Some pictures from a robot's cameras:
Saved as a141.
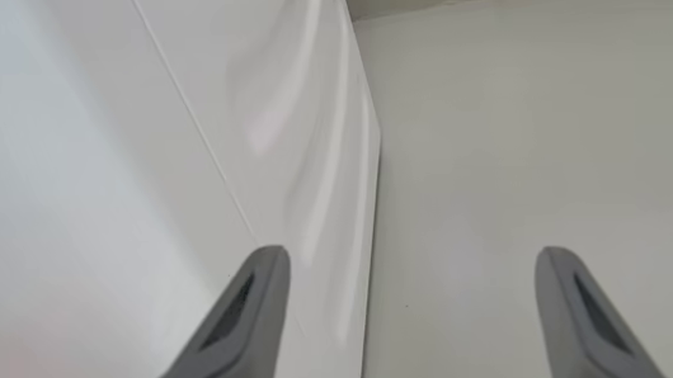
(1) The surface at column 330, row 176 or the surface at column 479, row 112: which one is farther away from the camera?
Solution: surface at column 479, row 112
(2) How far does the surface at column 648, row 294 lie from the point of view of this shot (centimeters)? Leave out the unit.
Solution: 50.7
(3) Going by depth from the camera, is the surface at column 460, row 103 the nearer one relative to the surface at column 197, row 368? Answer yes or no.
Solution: No.
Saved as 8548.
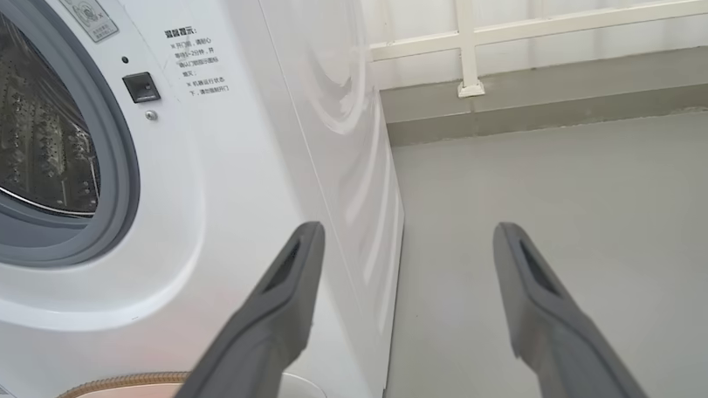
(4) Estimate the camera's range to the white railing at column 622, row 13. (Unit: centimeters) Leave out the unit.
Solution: 97.0
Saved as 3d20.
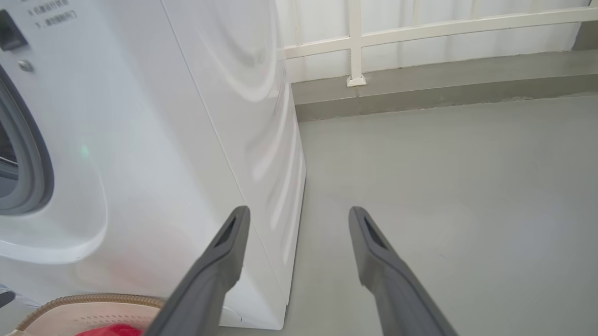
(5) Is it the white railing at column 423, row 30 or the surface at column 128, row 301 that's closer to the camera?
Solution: surface at column 128, row 301
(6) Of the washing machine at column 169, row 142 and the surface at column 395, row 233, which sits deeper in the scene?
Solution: surface at column 395, row 233
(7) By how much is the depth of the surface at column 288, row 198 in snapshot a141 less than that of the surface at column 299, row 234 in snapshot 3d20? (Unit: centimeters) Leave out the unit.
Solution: 17.4
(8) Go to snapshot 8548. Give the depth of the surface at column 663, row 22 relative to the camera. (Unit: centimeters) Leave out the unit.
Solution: 103.8
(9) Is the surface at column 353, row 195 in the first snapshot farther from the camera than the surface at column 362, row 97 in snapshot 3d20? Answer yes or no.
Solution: No.
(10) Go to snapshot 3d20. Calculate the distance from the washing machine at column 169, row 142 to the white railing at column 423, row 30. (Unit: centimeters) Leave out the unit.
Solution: 96.1
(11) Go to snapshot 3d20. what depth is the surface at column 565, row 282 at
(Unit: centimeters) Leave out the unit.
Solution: 38.6
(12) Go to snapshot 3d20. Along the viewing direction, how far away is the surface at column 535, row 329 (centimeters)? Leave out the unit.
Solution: 34.9
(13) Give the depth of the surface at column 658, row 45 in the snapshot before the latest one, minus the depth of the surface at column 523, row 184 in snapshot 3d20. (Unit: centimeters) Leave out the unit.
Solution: 52.3
